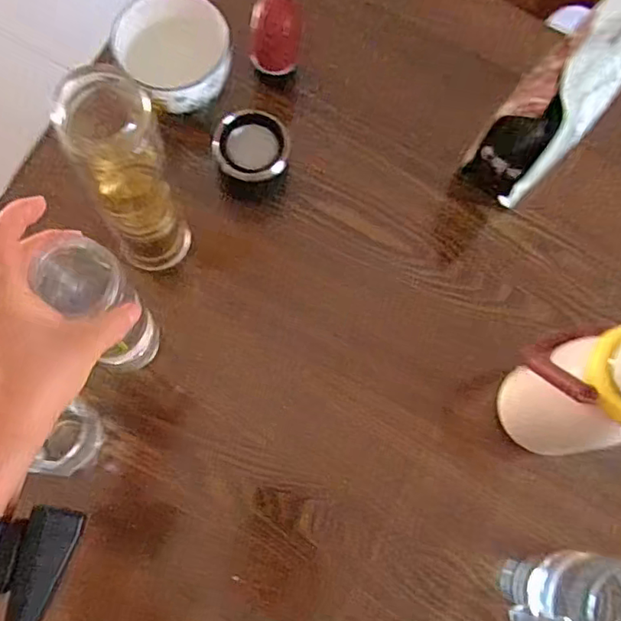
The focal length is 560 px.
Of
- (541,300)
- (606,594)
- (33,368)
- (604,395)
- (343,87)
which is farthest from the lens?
(343,87)

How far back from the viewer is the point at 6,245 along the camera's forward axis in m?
0.341

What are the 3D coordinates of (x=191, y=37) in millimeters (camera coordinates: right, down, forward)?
(-125, -275, 619)

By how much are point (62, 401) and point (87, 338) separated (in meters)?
0.044

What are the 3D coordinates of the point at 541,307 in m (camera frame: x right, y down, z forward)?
(0.232, 0.001, 0.593)

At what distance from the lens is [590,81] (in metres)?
0.534

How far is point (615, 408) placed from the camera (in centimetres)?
40.0

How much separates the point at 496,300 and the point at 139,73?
0.446 metres

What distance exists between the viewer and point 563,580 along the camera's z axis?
0.470m

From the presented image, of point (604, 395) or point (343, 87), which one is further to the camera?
point (343, 87)

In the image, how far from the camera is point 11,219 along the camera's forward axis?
35.5 centimetres

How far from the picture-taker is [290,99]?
665 millimetres

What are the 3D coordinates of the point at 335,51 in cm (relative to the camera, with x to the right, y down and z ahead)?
(2.3, -26.8, 64.7)

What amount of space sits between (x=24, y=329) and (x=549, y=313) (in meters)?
0.487

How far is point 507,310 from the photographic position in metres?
0.607

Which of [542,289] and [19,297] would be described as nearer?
[19,297]

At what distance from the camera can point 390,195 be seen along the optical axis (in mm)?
664

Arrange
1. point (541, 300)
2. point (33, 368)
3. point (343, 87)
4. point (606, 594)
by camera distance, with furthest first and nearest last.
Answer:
point (343, 87) > point (541, 300) > point (606, 594) > point (33, 368)

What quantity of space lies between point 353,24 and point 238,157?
0.193 meters

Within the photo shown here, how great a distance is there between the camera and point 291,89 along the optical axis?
662mm

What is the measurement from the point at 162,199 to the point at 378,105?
0.926 feet

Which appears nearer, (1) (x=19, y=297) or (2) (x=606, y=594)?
(1) (x=19, y=297)

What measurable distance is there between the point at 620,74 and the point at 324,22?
28.9 cm
